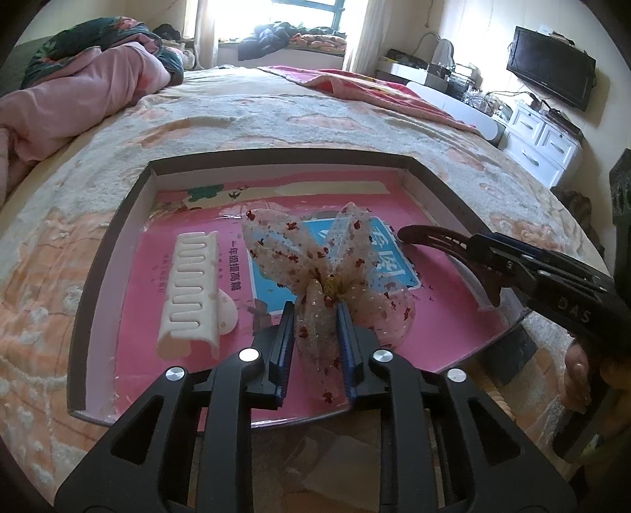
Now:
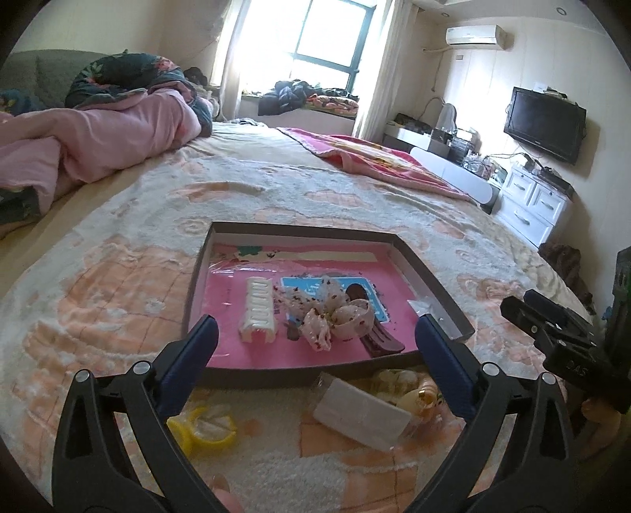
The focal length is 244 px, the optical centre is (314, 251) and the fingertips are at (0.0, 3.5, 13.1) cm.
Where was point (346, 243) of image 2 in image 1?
[343, 169]
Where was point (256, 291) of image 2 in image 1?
[185, 259]
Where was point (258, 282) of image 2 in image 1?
[193, 242]
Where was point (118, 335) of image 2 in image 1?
[37, 349]
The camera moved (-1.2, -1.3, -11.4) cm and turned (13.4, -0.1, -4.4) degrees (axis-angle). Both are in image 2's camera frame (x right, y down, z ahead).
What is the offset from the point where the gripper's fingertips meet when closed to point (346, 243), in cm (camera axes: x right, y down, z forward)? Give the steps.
Match in image 1: (343, 169)
Lens distortion: too large to triangulate
Depth by eye ≈ 38.7 cm
Right of the camera = (x - centre x) × depth / focal length = (346 - 314) × 38.7 / 244 = 5.1 cm
Down from the camera = (y - centre y) × depth / focal length = (243 - 251) × 38.7 / 244 = -1.3 cm
From the fingertips = (right, down, depth) - fingertips = (5.1, -1.3, 38.7) - (0.0, 3.5, 13.1) = (5.1, -4.8, 25.6) cm
Would the fingertips close on that exact spot? no
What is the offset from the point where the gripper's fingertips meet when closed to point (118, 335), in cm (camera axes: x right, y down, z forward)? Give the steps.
Match in image 1: (37, 349)
Lens distortion: too large to triangulate
Depth by eye ≈ 16.9 cm
Right of the camera ≈ -19.2 cm
Down from the camera ≈ 8.2 cm
From the fingertips = (right, down, depth) - fingertips = (-19.2, 8.2, 16.9) - (0.0, 3.5, 13.1) = (-19.2, 4.7, 3.8) cm
Would the fingertips close on that exact spot? no
